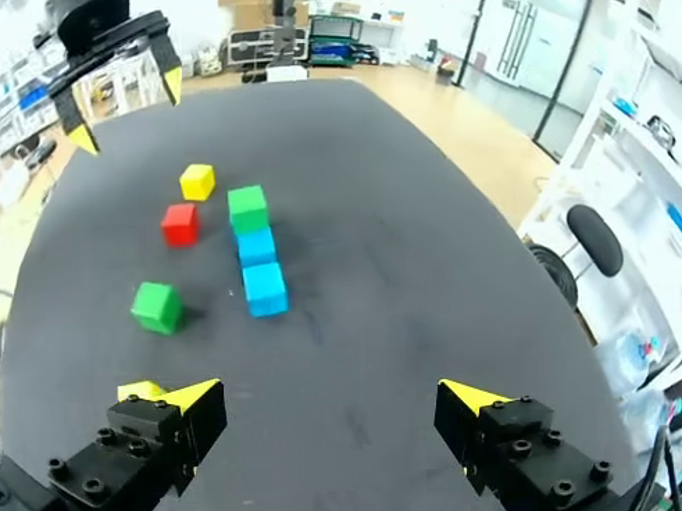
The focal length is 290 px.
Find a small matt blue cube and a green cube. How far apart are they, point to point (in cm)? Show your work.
Small matt blue cube: pixel (265, 285), depth ~ 22.0 cm
Green cube: pixel (246, 202), depth ~ 23.0 cm
Difference in the image plane ~ 7.3 cm
Depth difference = 23.0 - 22.0 = 1.0 cm
Distance = sqrt(difference in the image plane**2 + depth difference**2) = sqrt(7.3**2 + 1.0**2) = 7.4 cm
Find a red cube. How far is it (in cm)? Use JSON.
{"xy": [182, 215], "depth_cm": 25.3}
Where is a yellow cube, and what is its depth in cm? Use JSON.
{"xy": [197, 181], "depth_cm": 28.7}
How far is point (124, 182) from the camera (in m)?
0.32
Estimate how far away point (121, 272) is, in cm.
24.0
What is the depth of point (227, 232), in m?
0.28
